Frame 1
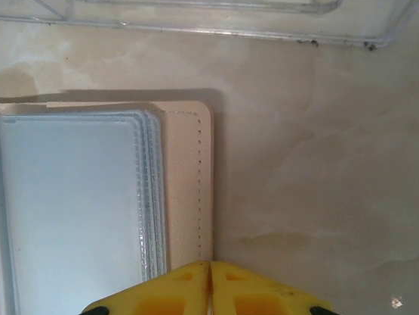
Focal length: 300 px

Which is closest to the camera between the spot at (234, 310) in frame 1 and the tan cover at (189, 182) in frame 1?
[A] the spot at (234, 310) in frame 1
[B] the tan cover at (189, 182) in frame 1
A
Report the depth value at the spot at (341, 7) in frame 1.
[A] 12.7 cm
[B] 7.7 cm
B
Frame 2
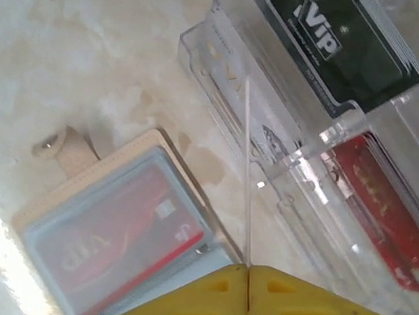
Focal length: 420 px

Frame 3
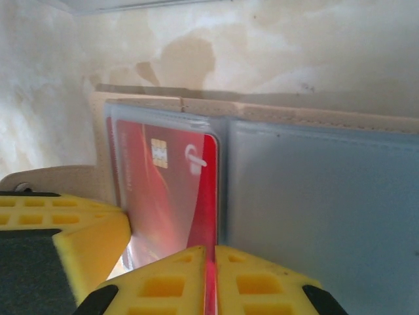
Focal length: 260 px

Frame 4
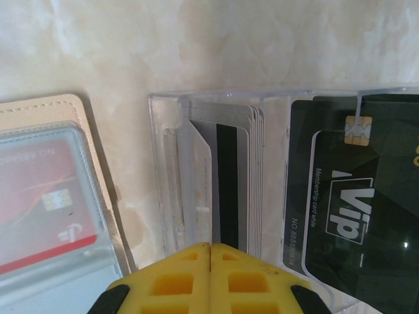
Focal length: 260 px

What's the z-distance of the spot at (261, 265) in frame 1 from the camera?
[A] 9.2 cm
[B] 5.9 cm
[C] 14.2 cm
A
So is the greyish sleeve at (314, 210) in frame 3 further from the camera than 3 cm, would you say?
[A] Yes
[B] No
A
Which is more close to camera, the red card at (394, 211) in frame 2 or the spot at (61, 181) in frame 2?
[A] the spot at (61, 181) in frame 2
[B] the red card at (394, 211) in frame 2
B
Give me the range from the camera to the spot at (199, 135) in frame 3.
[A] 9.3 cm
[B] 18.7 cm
A
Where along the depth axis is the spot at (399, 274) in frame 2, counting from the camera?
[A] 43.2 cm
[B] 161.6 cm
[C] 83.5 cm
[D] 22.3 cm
D
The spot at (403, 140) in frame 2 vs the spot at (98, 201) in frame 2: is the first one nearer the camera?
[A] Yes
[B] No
A
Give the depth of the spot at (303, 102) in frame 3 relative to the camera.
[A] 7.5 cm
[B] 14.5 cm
A
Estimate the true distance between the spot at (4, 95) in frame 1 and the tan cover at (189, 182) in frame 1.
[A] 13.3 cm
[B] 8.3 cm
B
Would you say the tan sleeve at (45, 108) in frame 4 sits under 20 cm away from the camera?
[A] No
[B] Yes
B
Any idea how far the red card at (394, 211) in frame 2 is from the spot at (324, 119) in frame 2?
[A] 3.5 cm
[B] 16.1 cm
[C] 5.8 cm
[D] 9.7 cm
C
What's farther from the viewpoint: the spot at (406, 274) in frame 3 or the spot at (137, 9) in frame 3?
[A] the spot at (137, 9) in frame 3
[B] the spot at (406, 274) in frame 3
A
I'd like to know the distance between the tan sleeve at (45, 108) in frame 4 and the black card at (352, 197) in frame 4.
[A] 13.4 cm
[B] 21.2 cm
A
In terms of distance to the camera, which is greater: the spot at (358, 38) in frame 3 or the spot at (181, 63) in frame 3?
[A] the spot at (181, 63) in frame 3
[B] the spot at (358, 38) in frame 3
A
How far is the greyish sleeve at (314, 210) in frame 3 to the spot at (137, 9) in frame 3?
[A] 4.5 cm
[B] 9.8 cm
B
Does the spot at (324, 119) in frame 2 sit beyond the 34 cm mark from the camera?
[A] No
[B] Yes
A
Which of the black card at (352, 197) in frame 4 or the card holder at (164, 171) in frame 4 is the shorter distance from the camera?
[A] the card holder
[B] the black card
B
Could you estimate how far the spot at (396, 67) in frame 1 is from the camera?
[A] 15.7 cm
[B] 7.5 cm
B
